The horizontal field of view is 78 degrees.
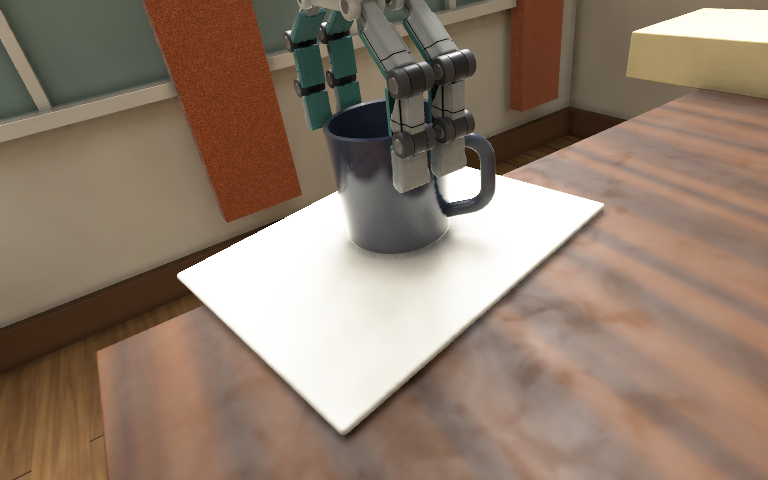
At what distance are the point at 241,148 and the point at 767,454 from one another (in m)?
1.446

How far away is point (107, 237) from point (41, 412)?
521 millimetres

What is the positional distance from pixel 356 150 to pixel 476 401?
173 millimetres

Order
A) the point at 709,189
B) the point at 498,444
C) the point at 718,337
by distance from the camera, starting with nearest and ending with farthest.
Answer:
the point at 498,444 → the point at 718,337 → the point at 709,189

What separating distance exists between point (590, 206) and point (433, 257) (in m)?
0.140

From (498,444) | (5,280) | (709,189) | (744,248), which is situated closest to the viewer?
(498,444)

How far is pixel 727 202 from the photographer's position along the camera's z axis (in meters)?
0.371

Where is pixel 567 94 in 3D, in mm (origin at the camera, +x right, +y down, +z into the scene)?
(895, -709, 2299)

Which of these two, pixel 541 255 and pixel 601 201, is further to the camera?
pixel 601 201

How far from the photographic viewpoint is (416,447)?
23.2cm

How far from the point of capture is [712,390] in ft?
0.774

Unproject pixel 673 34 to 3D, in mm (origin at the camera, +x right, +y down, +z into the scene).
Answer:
(360, -255, 586)

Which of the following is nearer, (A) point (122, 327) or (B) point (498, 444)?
(B) point (498, 444)

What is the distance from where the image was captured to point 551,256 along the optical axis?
34.4cm

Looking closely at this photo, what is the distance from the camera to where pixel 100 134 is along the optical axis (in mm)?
1357

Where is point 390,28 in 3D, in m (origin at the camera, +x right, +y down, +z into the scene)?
(0.003, -0.111, 0.247)

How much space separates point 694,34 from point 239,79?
1.155 metres

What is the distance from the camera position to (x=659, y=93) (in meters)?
1.928

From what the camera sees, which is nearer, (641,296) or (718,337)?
(718,337)

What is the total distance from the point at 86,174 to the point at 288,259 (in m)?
1.295

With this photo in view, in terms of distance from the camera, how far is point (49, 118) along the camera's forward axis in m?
1.215

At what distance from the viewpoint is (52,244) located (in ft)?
4.620

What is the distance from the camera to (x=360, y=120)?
1.253ft
